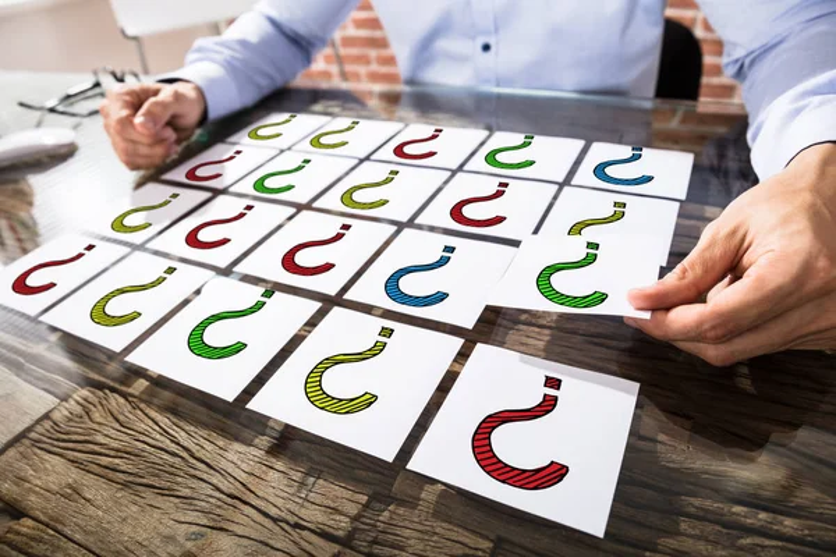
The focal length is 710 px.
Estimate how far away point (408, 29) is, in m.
0.776
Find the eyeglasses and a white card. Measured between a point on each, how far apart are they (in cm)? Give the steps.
Eyeglasses: pixel (84, 93), depth ≈ 80.9 cm
White card: pixel (532, 436), depth ≈ 33.8 cm
Offset in the image plane ≈ 52.4 cm
Depth offset = 80.9 − 33.8 = 47.1 cm
Total distance = √(offset in the image plane² + depth offset²) = √(52.4² + 47.1²) = 70.5 cm
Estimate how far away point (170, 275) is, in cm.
46.5
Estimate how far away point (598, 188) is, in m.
0.495
